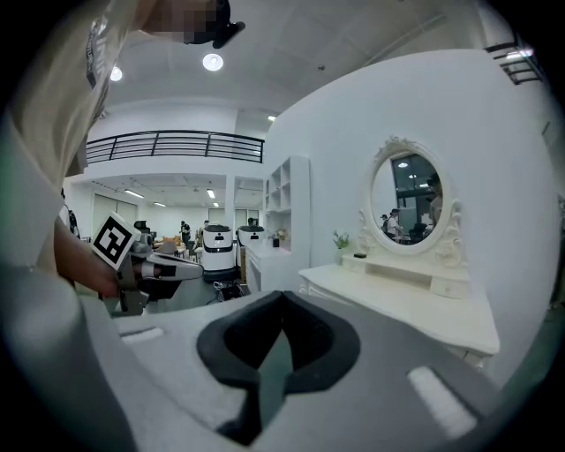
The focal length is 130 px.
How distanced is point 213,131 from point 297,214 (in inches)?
153.52

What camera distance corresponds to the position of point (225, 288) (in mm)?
1799

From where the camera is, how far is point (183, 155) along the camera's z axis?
276.4cm

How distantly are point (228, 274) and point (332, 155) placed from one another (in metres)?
2.501

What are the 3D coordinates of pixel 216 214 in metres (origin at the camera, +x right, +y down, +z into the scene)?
(-2.823, -0.527, 5.352)

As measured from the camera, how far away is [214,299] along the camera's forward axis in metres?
1.729

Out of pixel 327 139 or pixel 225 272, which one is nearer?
pixel 327 139

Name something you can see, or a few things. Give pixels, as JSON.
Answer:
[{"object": "table", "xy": [415, 309]}]

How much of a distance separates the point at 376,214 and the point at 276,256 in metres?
1.001

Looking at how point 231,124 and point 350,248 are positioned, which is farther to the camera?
point 231,124

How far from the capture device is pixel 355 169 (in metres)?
0.961

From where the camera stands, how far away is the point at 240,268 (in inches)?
98.13

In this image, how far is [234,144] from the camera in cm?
334.3

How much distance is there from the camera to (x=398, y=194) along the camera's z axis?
67.2cm

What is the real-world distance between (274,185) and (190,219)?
5185 mm

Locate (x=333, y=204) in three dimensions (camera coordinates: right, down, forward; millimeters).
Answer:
(479, -209, 1209)

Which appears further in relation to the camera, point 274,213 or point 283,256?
point 274,213

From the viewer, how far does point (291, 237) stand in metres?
1.459
